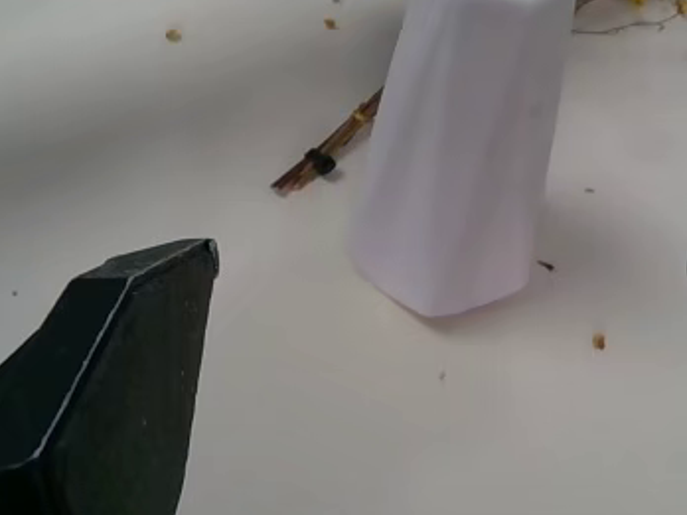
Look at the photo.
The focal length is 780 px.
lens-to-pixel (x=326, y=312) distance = 31.6 centimeters
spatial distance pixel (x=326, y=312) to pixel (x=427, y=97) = 11.0 centimeters
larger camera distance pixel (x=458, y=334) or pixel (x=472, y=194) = pixel (x=458, y=334)
